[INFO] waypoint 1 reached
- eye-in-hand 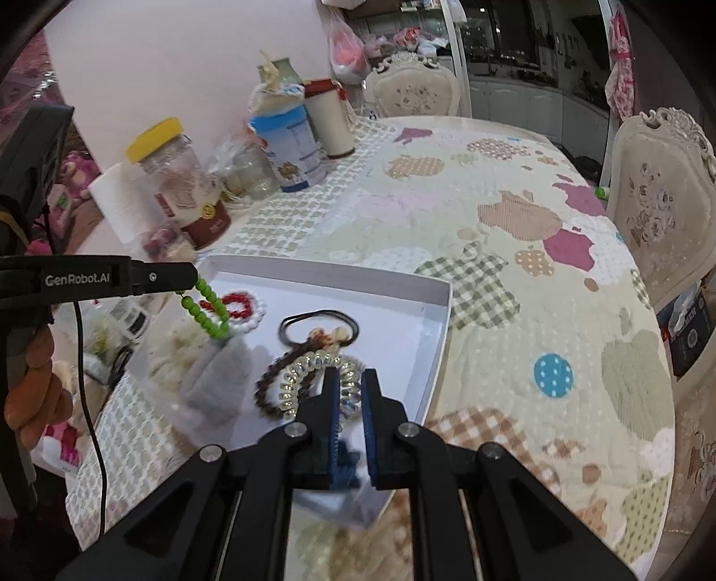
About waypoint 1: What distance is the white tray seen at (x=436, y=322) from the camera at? 9.5 inches
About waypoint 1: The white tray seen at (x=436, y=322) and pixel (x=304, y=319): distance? 5.2 inches
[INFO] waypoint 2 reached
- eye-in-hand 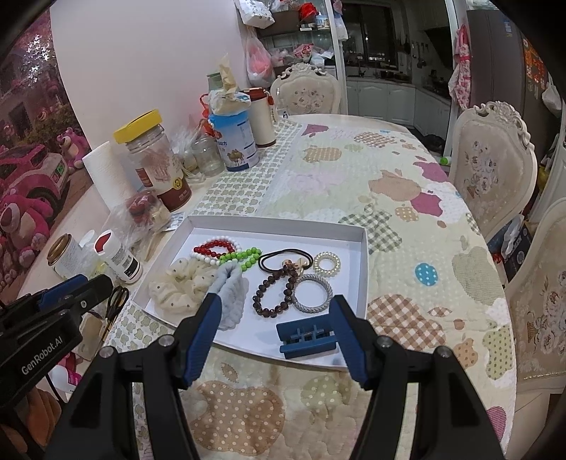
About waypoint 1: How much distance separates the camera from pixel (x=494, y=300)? 9.4 inches
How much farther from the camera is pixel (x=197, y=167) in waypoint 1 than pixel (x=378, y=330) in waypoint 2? 6.1 inches
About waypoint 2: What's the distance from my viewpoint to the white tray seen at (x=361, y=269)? 11.5 inches
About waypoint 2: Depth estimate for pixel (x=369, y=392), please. 7.3 inches
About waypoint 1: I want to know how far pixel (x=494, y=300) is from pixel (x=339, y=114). 19.5 inches
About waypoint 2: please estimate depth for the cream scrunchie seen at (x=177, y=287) 11.8 inches
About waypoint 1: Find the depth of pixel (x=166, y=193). 14.6 inches
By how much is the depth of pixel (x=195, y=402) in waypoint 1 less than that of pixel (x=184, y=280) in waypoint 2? 4.3 inches
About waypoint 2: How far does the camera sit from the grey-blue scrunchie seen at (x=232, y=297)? 10.5 inches
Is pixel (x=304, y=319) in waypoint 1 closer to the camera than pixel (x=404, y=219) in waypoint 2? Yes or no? yes
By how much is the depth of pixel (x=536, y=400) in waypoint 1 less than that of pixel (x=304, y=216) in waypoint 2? 9.0 inches
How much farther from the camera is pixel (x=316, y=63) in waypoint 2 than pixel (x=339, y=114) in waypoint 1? 25.0 inches
